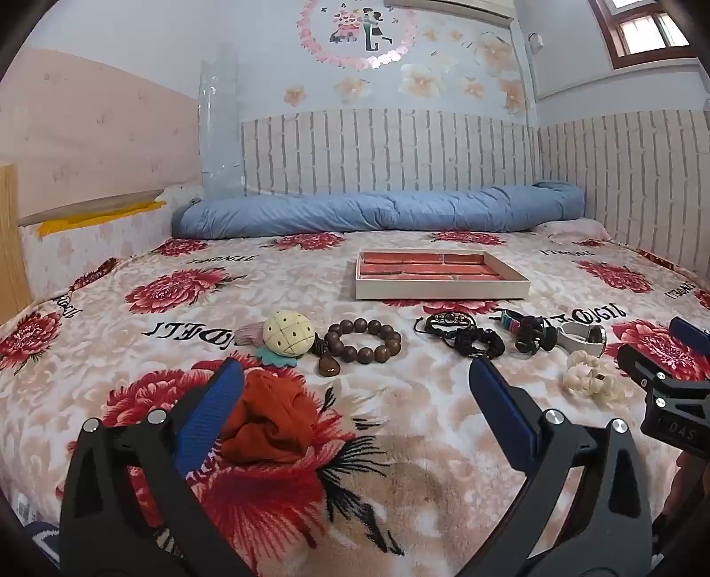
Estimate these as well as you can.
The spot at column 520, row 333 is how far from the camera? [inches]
~11.4 in
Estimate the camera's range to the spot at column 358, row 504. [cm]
~13.3 cm
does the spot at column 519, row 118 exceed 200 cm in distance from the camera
no
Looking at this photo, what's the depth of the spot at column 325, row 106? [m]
~1.292 m
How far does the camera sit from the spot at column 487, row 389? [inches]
~3.6 in
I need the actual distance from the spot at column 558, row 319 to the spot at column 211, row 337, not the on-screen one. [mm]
~548 mm
